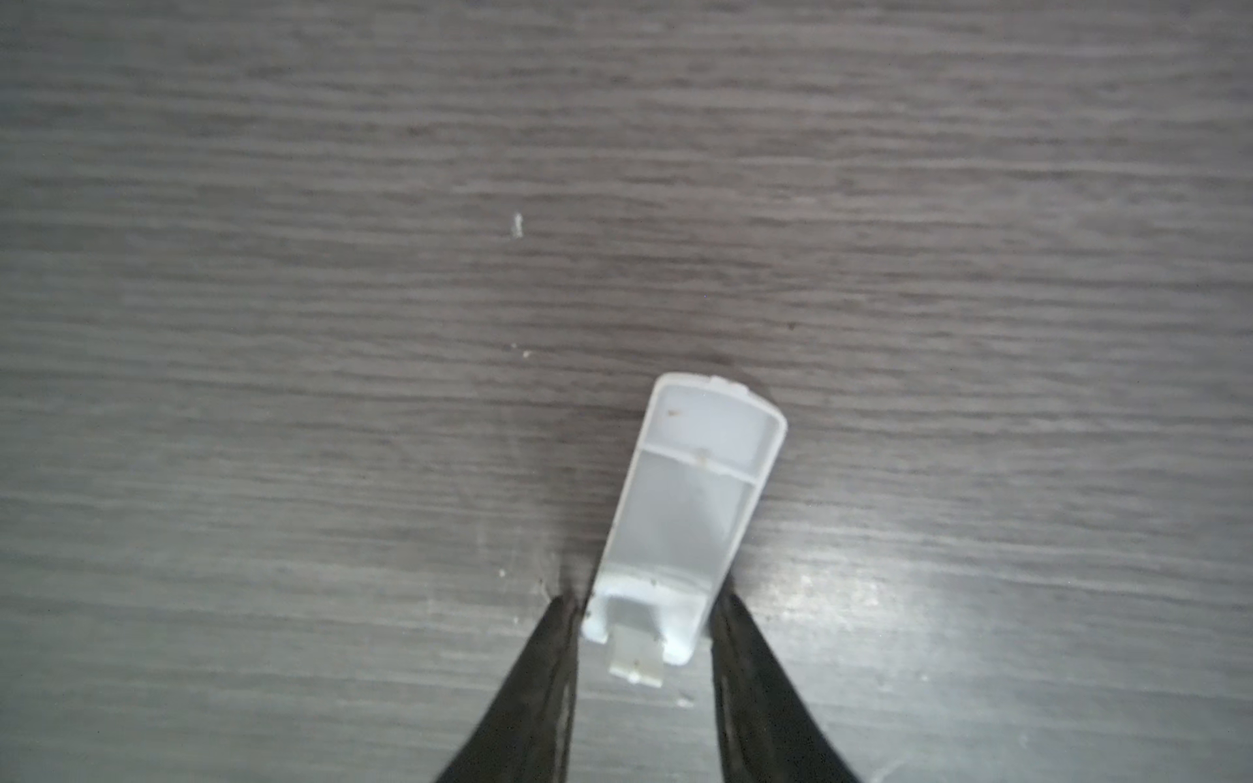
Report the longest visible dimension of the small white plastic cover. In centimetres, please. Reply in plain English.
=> around 6.2 centimetres
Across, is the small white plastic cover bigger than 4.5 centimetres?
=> no
